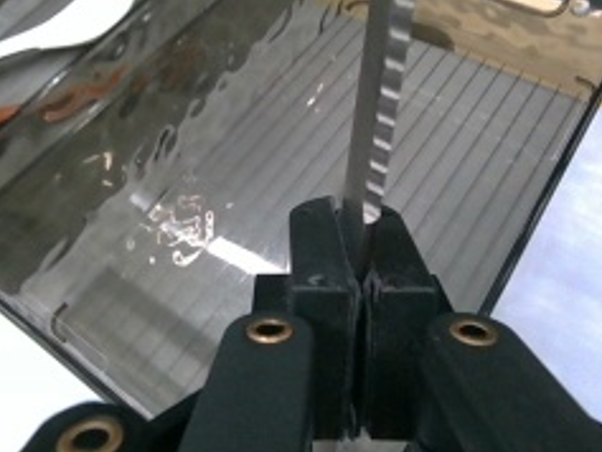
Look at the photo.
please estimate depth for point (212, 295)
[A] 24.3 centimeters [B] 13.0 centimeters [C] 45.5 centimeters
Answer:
[A]
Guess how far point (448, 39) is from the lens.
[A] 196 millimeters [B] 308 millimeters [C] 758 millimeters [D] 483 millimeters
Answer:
[B]
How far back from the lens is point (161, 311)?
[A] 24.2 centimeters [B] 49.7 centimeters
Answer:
[A]
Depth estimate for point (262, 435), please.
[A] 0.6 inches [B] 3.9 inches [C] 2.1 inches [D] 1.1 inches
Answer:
[C]
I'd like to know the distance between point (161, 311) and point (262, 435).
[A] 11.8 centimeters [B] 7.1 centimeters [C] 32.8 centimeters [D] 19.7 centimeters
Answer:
[D]
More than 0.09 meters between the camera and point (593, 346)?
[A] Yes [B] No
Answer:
[A]
